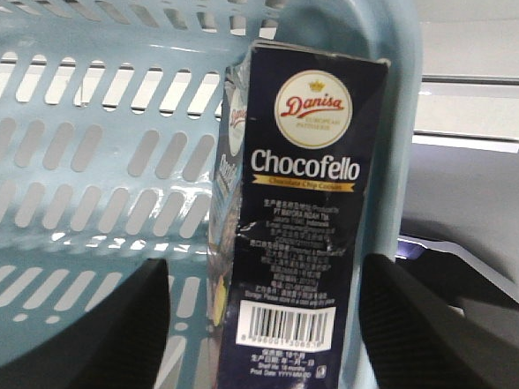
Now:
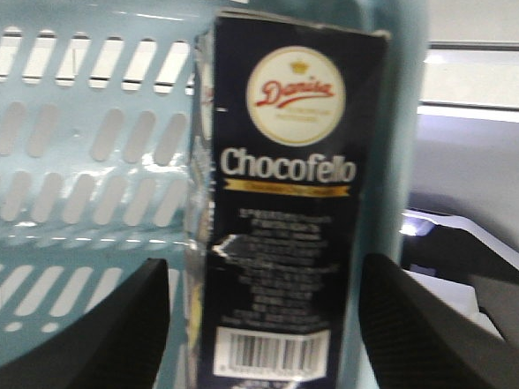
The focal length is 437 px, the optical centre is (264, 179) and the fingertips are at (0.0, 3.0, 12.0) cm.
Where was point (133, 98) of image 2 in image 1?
[168, 121]
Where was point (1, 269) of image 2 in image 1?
[41, 271]
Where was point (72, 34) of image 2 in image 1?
[119, 65]
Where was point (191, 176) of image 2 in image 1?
[215, 191]
